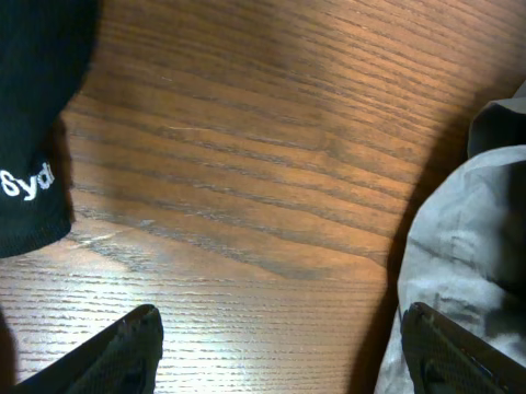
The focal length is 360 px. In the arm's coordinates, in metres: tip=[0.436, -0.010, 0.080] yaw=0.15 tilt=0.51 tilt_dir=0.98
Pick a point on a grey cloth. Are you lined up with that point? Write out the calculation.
Grey cloth: at (517, 252)
Going straight down, the gripper lands at: (219, 249)
Error right in the image ≈ 0.174 m
Error up in the image ≈ -0.009 m
Image right, in the arm's axes = (cos(yaw), sin(yaw)) = (cos(0.15), sin(0.15)) = (0.989, 0.149)
Image up, in the arm's axes = (-sin(yaw), cos(yaw)) = (-0.149, 0.989)
Move = error right · image right + error up · image up = 0.174 · (0.989, 0.149) + (-0.009) · (-0.149, 0.989) = (0.173, 0.017) m
Goal = tip + move = (0.436, -0.010) + (0.173, 0.017) = (0.609, 0.007) m
Distance to move = √(0.173² + 0.017²) = 0.174 m
Lined up (within 0.02 m)? 0.174 ≥ 0.02, so no
